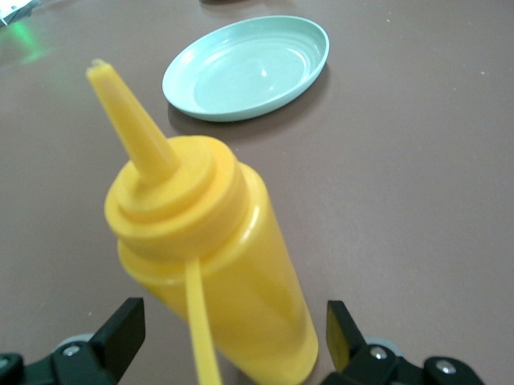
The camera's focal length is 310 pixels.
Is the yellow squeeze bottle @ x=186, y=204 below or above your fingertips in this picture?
In the picture, the yellow squeeze bottle @ x=186, y=204 is above the fingertips.
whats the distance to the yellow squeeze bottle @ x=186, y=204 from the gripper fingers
It measures 10.6 cm.
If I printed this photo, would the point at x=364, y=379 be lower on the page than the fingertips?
Yes.
